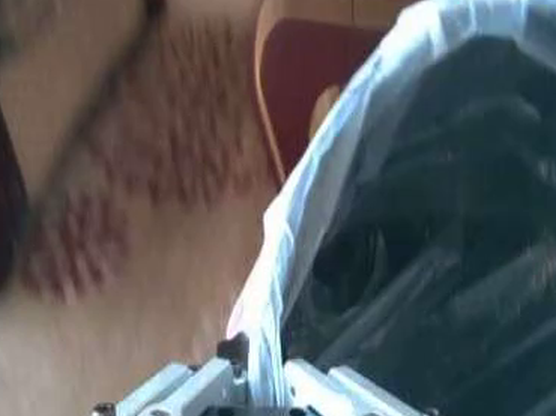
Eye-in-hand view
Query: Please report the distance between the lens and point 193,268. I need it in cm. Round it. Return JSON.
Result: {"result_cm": 86}
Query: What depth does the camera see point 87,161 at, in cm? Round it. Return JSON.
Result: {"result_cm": 98}
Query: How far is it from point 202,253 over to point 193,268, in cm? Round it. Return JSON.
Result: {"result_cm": 3}
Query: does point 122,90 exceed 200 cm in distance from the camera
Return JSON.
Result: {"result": false}
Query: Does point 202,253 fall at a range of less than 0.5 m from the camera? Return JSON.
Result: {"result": false}
